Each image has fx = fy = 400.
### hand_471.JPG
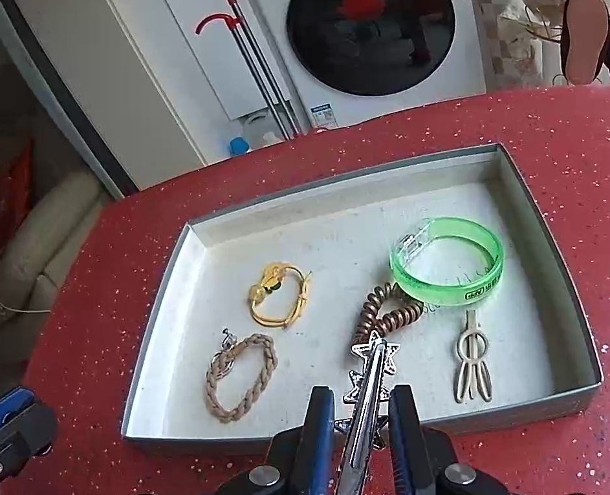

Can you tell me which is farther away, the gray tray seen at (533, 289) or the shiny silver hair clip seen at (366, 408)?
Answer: gray tray
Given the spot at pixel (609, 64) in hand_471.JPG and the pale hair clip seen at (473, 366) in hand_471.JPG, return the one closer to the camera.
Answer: pale hair clip seen at (473, 366) in hand_471.JPG
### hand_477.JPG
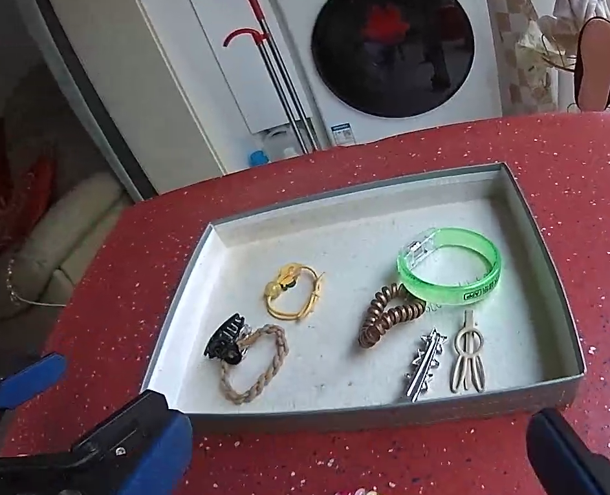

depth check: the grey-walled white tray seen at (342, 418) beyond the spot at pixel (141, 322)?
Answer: No
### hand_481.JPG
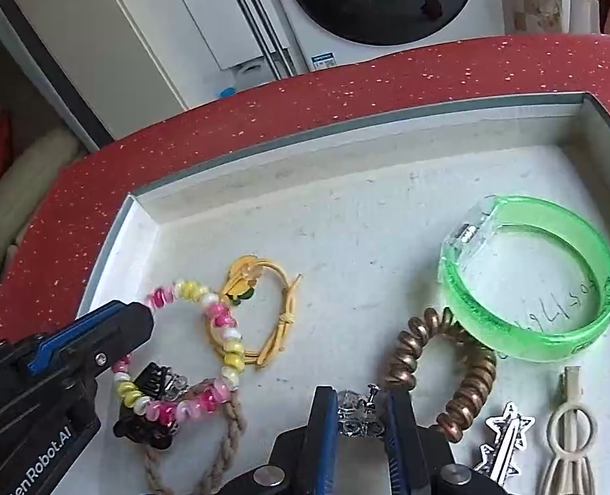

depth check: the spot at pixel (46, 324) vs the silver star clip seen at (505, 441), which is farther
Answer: spot at pixel (46, 324)
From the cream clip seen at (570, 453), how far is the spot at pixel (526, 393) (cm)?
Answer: 2.9
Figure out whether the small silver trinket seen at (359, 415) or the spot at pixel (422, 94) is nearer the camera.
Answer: small silver trinket seen at (359, 415)
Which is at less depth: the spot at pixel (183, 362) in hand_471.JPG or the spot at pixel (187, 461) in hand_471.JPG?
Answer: spot at pixel (187, 461) in hand_471.JPG
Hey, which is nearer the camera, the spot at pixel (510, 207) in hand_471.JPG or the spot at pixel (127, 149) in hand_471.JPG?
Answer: spot at pixel (510, 207) in hand_471.JPG
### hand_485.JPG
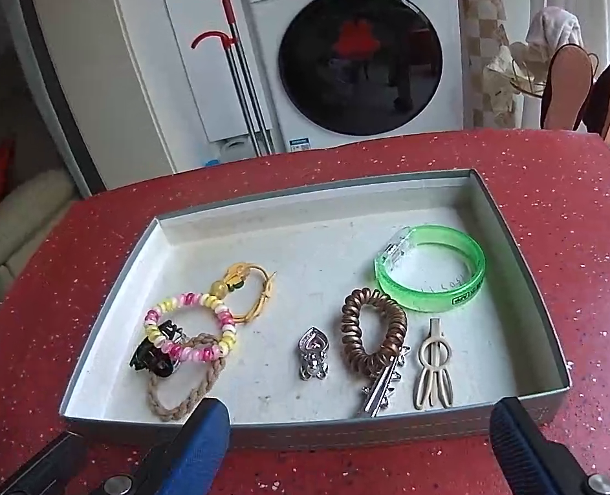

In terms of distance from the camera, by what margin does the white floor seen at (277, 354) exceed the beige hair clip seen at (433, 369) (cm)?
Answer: 4.0
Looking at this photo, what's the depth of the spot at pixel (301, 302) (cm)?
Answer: 27.1
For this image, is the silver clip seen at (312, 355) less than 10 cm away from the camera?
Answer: No
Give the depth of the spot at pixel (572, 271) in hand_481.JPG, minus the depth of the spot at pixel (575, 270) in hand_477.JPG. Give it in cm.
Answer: -10.1
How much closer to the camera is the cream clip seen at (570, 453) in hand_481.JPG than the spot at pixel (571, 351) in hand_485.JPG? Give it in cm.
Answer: 9.4
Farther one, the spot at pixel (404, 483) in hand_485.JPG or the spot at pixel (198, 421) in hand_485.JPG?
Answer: spot at pixel (404, 483) in hand_485.JPG
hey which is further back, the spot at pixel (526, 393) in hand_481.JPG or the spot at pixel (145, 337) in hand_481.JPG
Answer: spot at pixel (145, 337) in hand_481.JPG
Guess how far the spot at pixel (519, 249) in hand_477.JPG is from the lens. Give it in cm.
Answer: 27.0
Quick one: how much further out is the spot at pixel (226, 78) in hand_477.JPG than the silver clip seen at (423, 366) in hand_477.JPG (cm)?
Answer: 103.5
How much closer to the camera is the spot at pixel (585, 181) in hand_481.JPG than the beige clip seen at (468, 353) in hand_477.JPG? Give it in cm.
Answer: 5.8
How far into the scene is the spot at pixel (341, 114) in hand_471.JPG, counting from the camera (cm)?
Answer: 127.8
